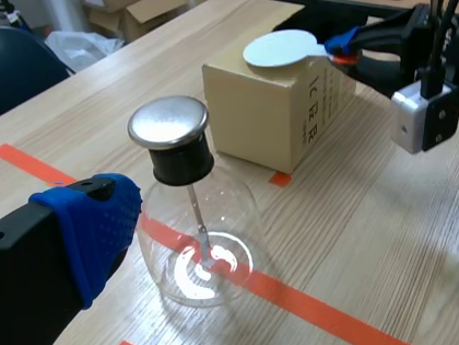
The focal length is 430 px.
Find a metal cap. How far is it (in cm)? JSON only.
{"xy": [167, 123], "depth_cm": 25.3}
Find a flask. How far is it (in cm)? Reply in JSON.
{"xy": [199, 227], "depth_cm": 28.9}
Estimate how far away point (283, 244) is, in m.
0.37
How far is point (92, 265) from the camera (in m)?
0.09
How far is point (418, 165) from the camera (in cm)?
43.7
